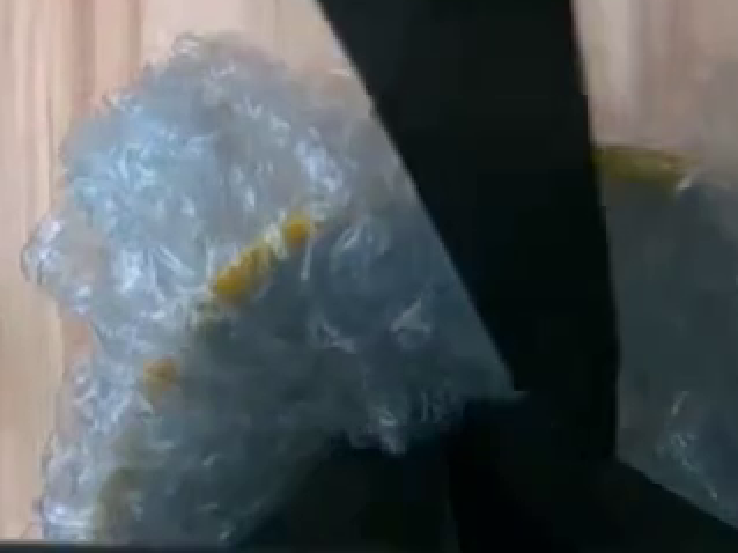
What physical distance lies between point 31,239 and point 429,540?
11.4 cm

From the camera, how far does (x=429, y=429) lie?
8.2 cm

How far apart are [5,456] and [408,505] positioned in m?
0.115

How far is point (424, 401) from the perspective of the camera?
8.8cm

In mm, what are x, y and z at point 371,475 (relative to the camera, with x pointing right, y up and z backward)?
(0, -18, -69)

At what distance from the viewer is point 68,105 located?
0.145 m

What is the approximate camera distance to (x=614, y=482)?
0.224ft

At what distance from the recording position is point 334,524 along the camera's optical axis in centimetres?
6.1

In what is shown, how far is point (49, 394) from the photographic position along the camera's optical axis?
14.7 centimetres

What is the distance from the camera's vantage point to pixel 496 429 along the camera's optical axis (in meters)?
0.081

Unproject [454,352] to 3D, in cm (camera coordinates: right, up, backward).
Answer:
(1.1, -1.0, -9.5)

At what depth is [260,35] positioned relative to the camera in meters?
0.141

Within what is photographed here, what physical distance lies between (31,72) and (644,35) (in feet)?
0.384

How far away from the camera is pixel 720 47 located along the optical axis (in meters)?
0.134

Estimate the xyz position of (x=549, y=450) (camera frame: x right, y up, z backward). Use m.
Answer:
(0.018, -0.017, -0.075)
